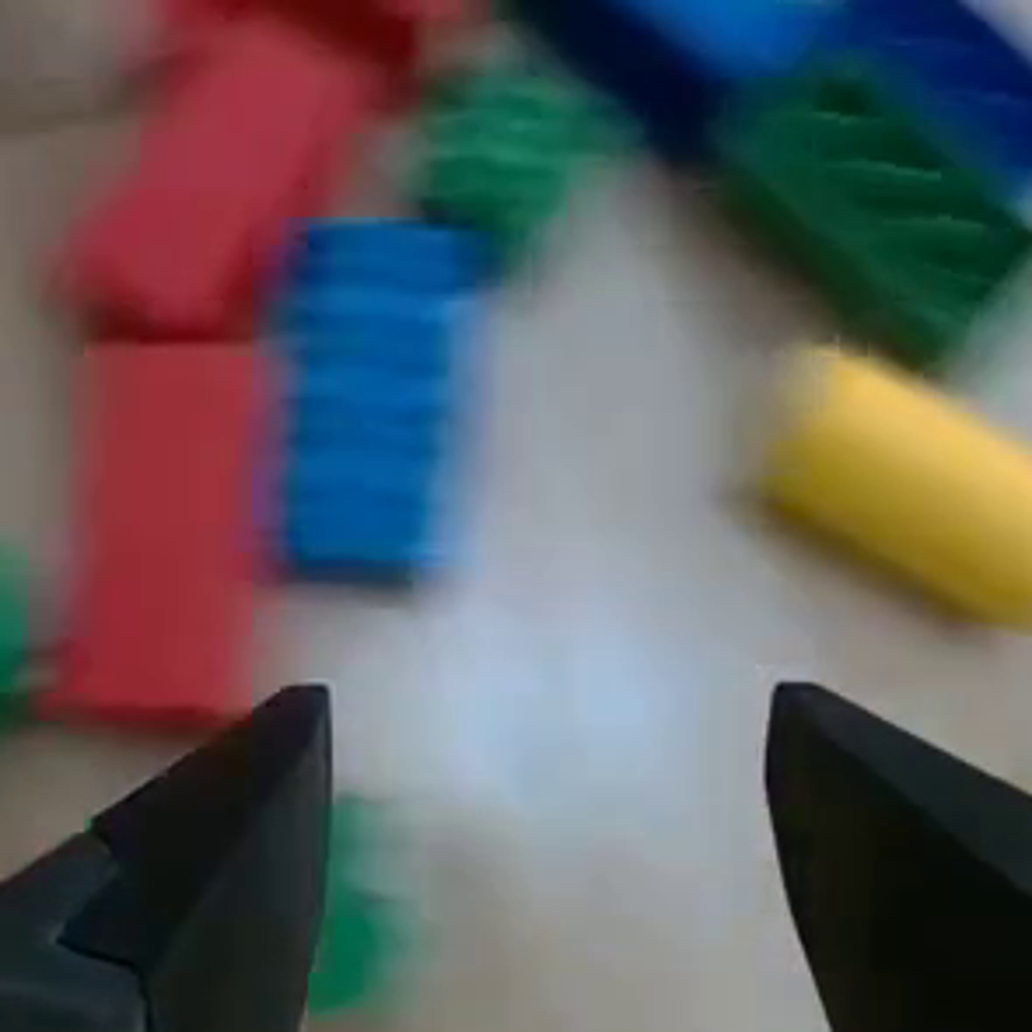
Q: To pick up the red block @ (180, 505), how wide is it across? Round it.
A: Approx. 3 centimeters
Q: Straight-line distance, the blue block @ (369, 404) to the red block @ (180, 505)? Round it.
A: Approx. 4 centimeters
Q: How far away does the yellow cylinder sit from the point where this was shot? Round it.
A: Approx. 20 centimeters
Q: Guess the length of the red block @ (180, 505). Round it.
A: Approx. 6 centimeters
